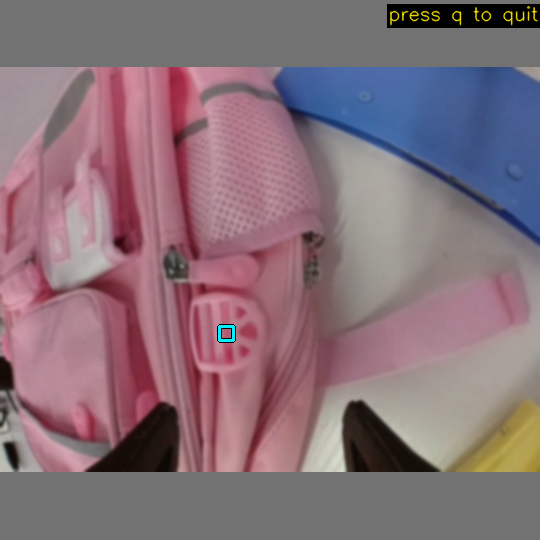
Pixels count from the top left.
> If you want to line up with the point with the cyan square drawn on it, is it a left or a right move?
left
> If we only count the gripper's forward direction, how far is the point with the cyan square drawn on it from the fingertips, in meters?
0.029
